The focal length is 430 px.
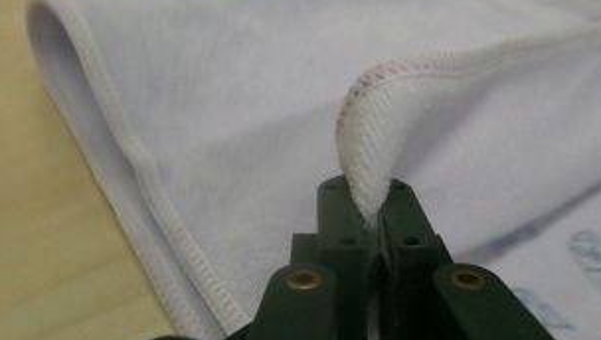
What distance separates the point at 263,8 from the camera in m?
0.23

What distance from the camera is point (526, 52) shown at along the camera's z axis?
0.17 metres

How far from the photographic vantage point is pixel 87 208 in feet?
0.49

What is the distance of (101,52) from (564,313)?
204mm

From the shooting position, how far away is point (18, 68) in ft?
0.60

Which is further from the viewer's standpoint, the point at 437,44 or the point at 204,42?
the point at 437,44

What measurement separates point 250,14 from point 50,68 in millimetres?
93

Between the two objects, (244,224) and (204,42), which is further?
(204,42)

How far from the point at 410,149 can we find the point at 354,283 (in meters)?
0.07

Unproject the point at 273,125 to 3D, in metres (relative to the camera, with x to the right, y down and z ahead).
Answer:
(-0.011, -0.018, 0.179)

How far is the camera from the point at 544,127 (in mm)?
175

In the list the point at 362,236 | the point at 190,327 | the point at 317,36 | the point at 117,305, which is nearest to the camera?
the point at 362,236

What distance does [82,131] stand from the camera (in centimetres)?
16.8

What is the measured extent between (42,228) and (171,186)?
4.3 centimetres

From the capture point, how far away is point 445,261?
7.8 centimetres

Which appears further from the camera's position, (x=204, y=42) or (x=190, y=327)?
(x=204, y=42)

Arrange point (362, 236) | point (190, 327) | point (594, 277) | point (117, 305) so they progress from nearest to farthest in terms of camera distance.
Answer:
point (362, 236), point (190, 327), point (117, 305), point (594, 277)

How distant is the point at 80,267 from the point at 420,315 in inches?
4.31

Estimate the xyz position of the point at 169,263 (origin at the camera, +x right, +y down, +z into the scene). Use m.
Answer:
(-0.040, 0.029, 0.133)

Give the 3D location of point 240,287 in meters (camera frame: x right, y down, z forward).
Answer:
(-0.017, 0.034, 0.124)

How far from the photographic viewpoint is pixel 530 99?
0.17 meters

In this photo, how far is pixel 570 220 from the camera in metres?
0.18

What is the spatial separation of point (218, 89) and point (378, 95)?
4.01 inches
